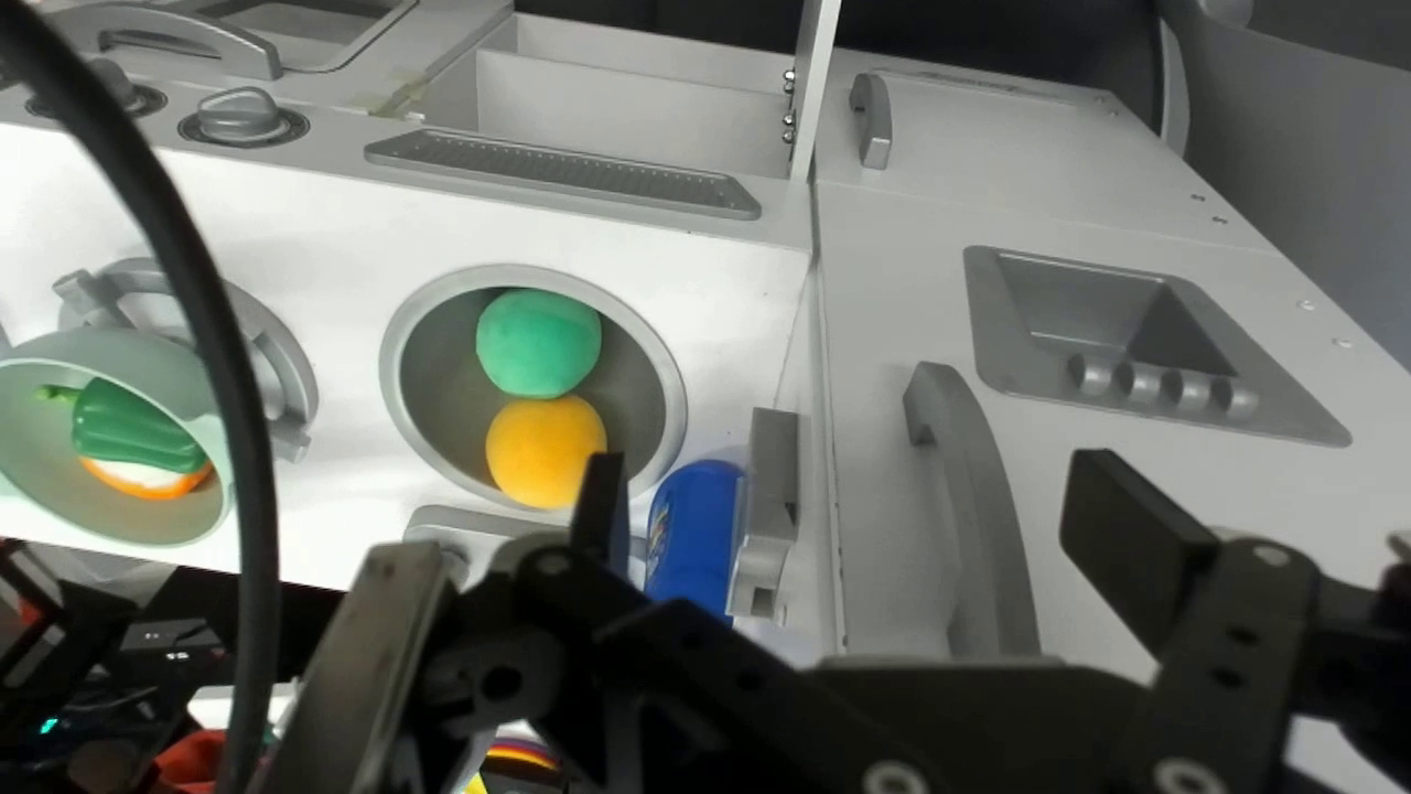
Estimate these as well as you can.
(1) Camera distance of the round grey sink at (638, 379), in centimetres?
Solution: Around 42.4 centimetres.
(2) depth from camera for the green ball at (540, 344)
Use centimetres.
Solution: Around 41.5 centimetres.
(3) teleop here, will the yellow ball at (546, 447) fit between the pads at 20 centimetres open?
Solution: Yes.
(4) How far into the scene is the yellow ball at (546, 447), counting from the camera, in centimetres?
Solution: Around 42.9 centimetres.
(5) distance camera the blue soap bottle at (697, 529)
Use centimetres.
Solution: Around 38.1 centimetres.
